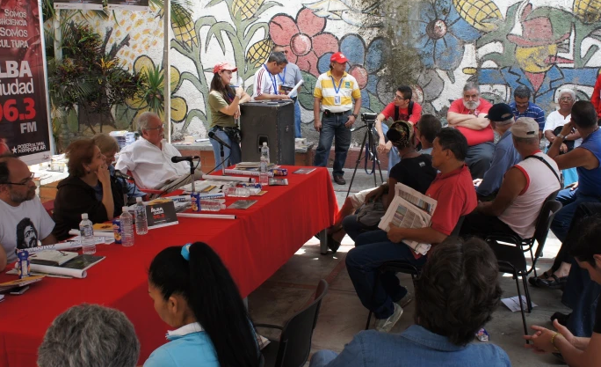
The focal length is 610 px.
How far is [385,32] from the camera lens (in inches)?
385

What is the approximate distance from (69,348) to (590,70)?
29.7 feet

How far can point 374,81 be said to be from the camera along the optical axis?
9965 millimetres

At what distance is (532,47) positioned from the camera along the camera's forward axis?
361 inches

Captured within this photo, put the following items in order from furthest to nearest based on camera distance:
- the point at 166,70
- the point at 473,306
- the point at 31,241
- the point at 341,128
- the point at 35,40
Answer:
the point at 341,128 → the point at 166,70 → the point at 35,40 → the point at 31,241 → the point at 473,306

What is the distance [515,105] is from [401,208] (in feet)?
13.0

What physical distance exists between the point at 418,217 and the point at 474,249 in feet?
6.81

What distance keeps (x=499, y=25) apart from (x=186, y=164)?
211 inches

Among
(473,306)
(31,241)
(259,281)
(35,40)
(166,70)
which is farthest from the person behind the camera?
(166,70)

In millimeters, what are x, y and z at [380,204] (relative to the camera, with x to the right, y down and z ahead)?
(670, 176, 5099)

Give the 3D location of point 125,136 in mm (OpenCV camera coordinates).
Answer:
(-2625, -697, 9130)

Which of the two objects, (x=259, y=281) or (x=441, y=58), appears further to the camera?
(x=441, y=58)

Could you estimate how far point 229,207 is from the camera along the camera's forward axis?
14.4 ft

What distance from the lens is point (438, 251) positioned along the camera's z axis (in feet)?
6.71

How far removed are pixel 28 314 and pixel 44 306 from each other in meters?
0.09

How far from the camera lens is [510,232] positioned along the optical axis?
15.0 ft

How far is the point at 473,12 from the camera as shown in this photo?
9309 millimetres

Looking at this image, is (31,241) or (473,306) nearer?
(473,306)

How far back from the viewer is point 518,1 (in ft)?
29.8

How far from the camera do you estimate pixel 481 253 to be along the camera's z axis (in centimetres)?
201

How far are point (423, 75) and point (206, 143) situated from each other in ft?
12.5

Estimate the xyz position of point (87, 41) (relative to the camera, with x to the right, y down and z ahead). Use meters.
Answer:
(-3.94, -2.62, 11.27)
